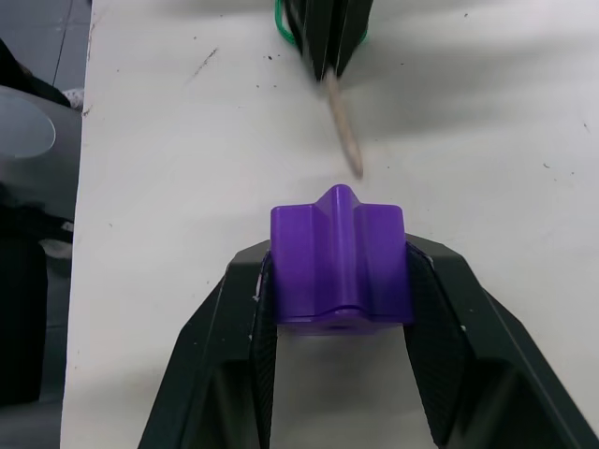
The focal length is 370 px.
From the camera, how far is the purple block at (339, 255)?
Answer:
7.7 centimetres
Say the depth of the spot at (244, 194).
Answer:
11.6 centimetres
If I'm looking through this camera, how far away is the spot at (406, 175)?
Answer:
11.8 centimetres
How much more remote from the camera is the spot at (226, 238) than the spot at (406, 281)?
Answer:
2.9 centimetres
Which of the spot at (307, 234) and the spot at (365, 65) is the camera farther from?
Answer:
the spot at (365, 65)
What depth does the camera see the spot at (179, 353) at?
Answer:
6.2 centimetres
